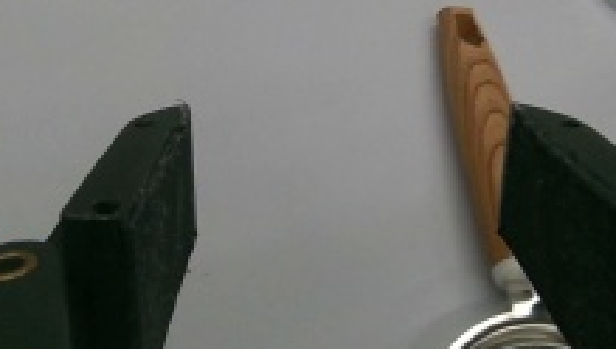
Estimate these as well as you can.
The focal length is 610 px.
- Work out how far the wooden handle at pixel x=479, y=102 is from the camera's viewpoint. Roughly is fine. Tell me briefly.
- The distance from the camera to the wooden handle at pixel x=479, y=102 is 208 mm.
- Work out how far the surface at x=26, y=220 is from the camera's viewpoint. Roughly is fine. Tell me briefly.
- The distance from the camera to the surface at x=26, y=220 is 186 mm.
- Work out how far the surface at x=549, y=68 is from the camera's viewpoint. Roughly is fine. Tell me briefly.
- The distance from the camera to the surface at x=549, y=68 is 246 mm.
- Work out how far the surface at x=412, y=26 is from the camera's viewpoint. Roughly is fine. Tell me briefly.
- The distance from the camera to the surface at x=412, y=26 is 253 mm.
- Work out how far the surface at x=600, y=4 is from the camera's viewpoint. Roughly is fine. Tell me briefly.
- The distance from the camera to the surface at x=600, y=4 is 275 mm.
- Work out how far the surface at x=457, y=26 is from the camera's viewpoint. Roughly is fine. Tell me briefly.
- The distance from the camera to the surface at x=457, y=26 is 237 mm.
